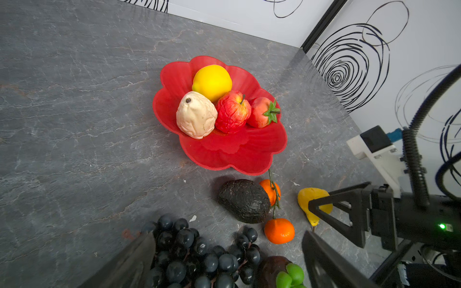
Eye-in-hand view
Please provide the camera-relative position of the yellow lemon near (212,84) as an (x, y, z) triple in centimetres, using the convention x right, y down, z forward.

(-3.1, -10.5, 29.3)

How many centimetres is the red apple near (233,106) from the camera along each axis? The axes are x right, y down, z forward; give signed x, y, z.

(0.7, -6.4, 27.6)

